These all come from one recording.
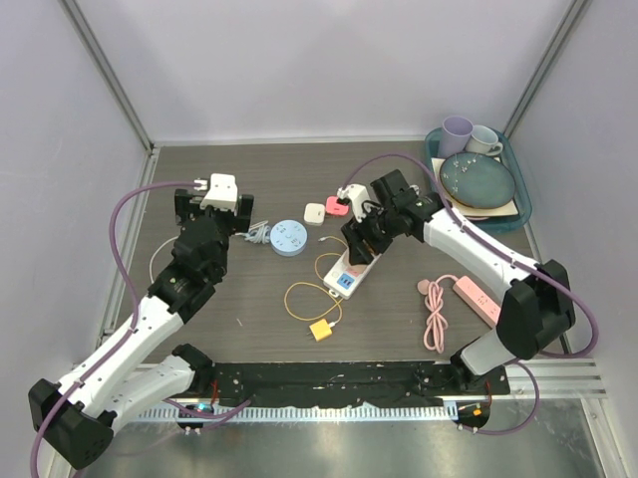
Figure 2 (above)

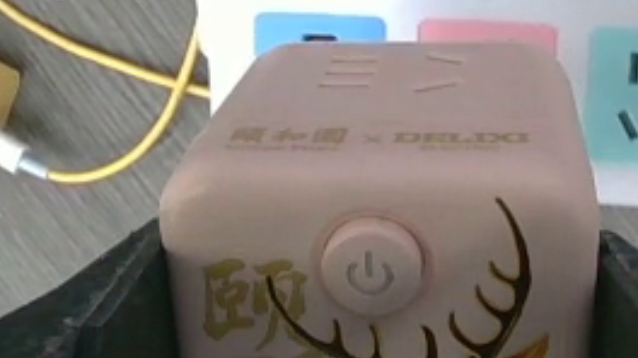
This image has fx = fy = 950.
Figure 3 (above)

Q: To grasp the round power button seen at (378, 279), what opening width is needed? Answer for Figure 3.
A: Approximately 0.5 inches
